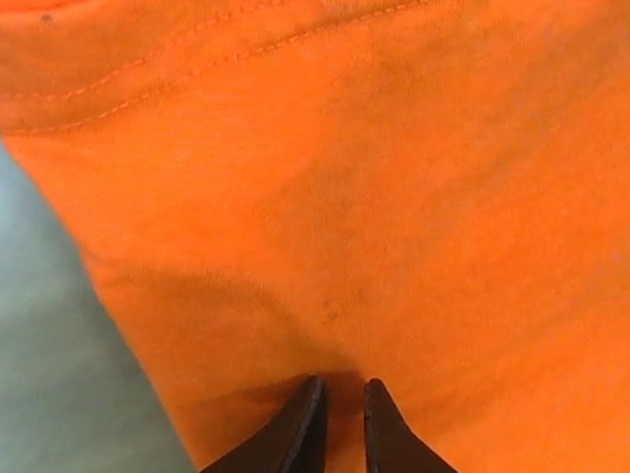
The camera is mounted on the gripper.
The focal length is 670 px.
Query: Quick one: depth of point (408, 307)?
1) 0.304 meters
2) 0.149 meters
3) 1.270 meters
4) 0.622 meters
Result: 2) 0.149 meters
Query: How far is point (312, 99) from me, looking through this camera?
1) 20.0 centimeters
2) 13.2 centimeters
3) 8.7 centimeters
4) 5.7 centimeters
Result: 2) 13.2 centimeters
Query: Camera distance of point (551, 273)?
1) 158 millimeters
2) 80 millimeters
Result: 1) 158 millimeters
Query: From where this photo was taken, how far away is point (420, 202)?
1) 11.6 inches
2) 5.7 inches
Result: 2) 5.7 inches
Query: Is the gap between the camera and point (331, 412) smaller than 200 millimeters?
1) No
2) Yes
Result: 2) Yes
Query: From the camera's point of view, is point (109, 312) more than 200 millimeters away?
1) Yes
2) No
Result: 2) No
